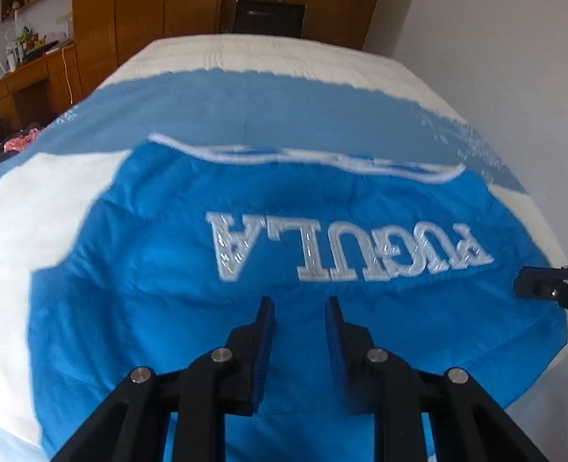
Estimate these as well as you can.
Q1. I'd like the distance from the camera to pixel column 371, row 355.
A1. It's roughly 7.1 centimeters from the lens.

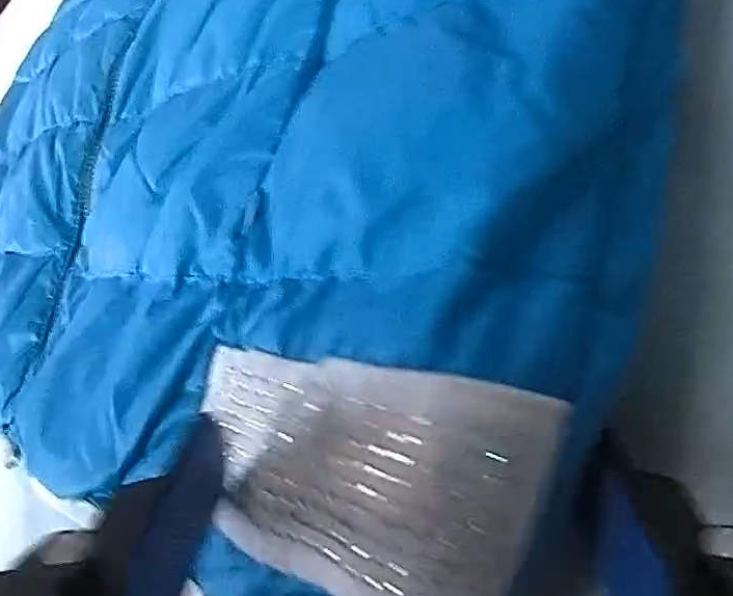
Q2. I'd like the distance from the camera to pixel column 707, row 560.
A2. It's roughly 6.8 centimeters from the lens.

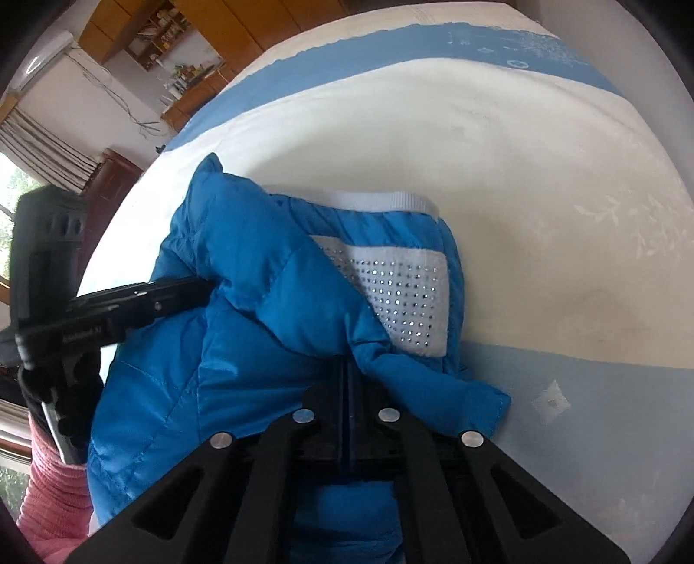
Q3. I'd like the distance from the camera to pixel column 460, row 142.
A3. It's roughly 18.1 centimeters from the lens.

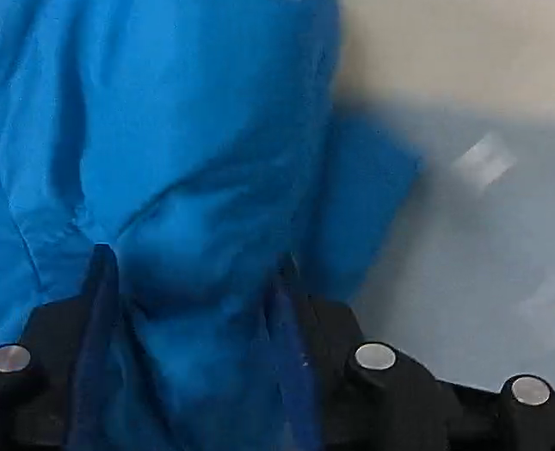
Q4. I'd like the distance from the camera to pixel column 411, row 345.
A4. It's roughly 19.3 centimeters from the lens.

